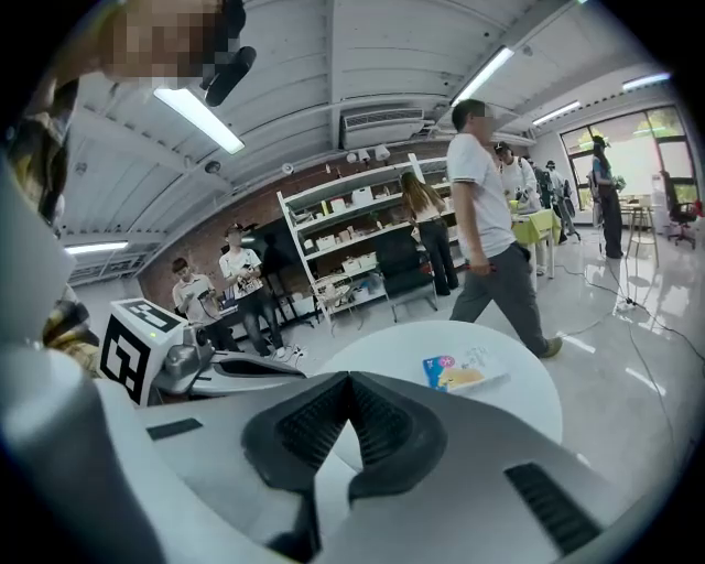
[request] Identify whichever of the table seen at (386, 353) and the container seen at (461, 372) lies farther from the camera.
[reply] the table
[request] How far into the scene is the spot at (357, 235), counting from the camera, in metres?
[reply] 2.312 m
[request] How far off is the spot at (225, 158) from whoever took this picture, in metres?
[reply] 1.726 m
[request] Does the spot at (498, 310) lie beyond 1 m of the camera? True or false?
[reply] true
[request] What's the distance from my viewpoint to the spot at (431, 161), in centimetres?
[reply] 206.2 cm
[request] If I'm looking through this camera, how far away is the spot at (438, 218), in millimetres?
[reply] 1718 mm
